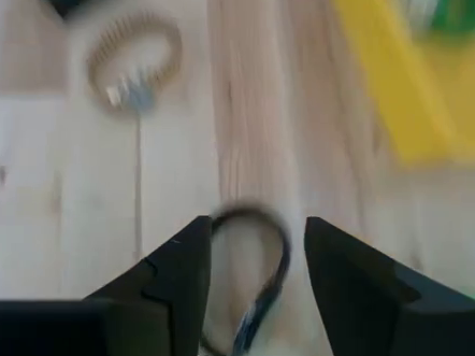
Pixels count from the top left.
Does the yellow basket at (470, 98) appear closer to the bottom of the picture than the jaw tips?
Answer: No.
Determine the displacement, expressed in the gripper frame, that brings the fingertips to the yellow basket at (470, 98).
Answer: Right: 139 mm, up: 24 mm, forward: 119 mm.
